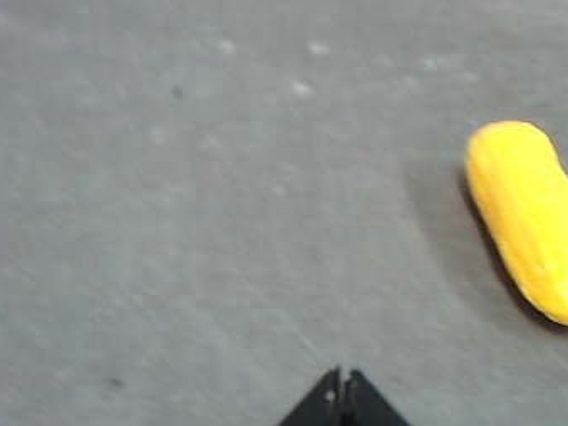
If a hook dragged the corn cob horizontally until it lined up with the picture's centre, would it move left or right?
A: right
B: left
B: left
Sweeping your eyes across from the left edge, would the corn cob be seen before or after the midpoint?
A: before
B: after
B: after
